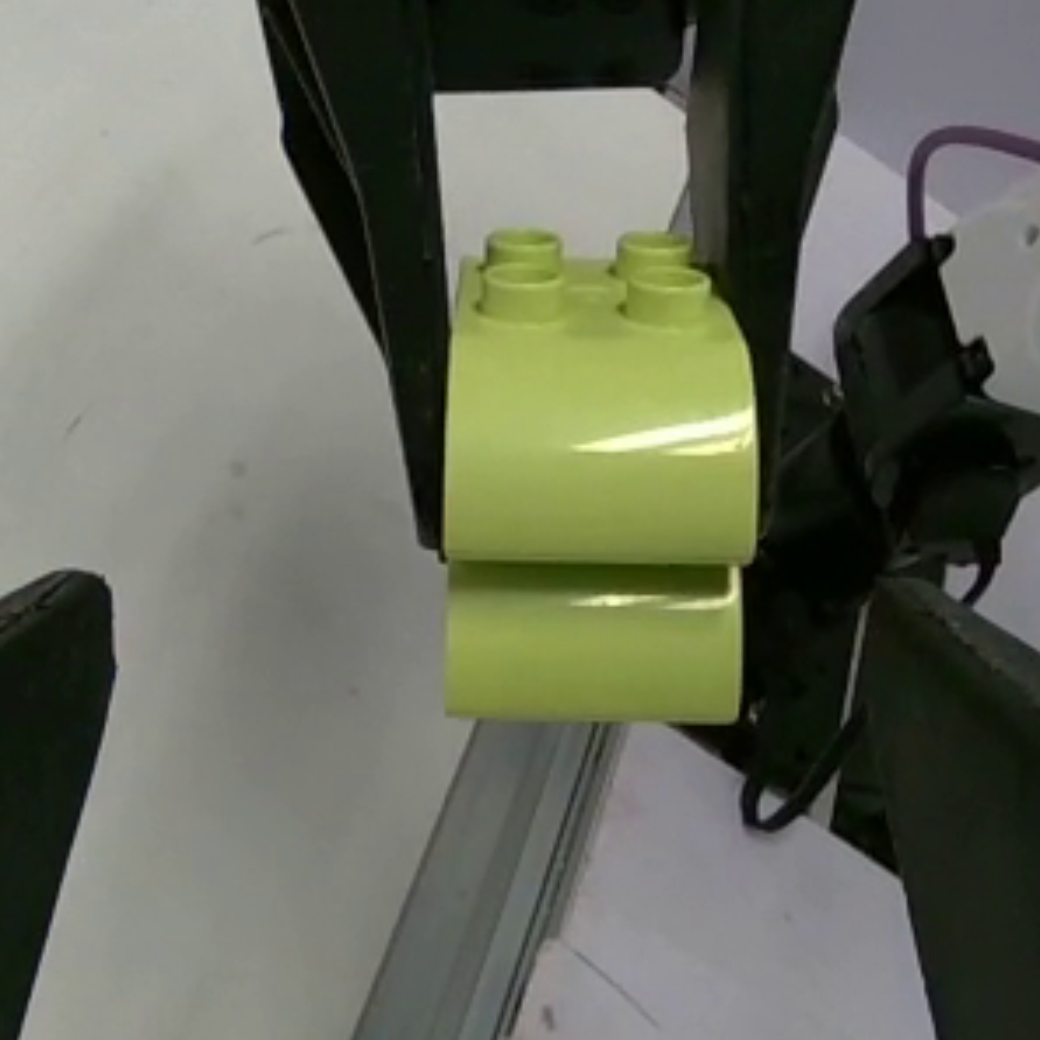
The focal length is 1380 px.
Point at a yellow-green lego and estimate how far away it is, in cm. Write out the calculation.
Location: (600, 369)
Endpoints: (446, 474), (758, 474)
Apparent span = 758 - 446 = 312 px
True span ~ 3.2 cm
Distance from the camera = focal length * true span / apparent span = 1380 * 3.2 / 312 = 14.2 cm
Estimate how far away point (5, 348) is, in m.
0.427
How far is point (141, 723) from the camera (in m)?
0.388
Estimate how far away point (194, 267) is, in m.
0.481
